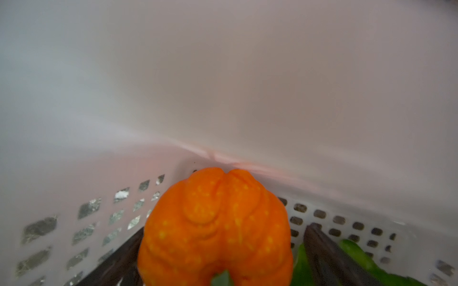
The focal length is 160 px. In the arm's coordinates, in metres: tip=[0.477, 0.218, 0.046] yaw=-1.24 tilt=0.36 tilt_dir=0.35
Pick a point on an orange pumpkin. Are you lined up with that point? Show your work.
Orange pumpkin: at (215, 230)
Spot straight below the gripper: (225, 234)
Gap right in the picture ≈ -0.005 m
Gap up in the picture ≈ 0.016 m
Picture right, in the arm's axes = (cos(yaw), sin(yaw)) = (cos(-1.24), sin(-1.24)) = (0.325, -0.946)
Picture up, in the arm's axes = (-sin(yaw), cos(yaw)) = (0.946, 0.325)
Move = gap right * picture right + gap up * picture up = -0.005 * (0.325, -0.946) + 0.016 * (0.946, 0.325) = (0.014, 0.010) m
Target = tip + move = (0.477, 0.218) + (0.014, 0.010) = (0.491, 0.228) m
Length of the move = sqrt(0.014^2 + 0.010^2) = 0.017 m
Lined up (within 0.02 m)? 0.017 < 0.02, so yes
